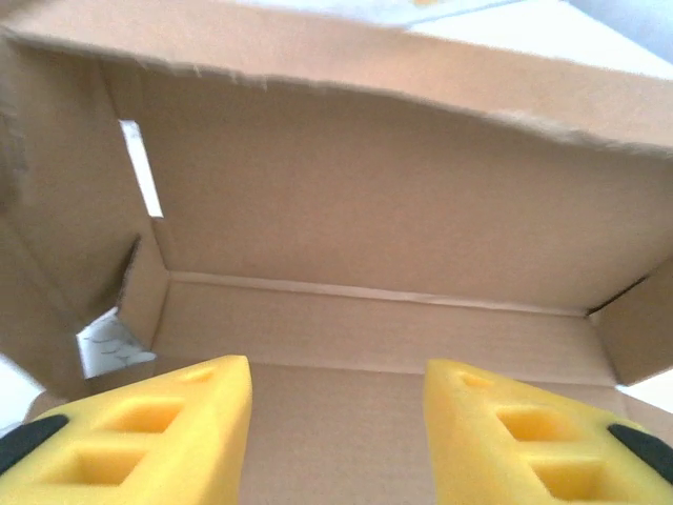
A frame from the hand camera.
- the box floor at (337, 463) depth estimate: 20.1 centimetres
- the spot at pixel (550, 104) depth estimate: 11.2 centimetres
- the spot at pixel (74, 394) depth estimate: 18.6 centimetres
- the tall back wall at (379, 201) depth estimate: 19.0 centimetres
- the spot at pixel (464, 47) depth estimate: 12.2 centimetres
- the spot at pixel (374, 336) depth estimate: 24.3 centimetres
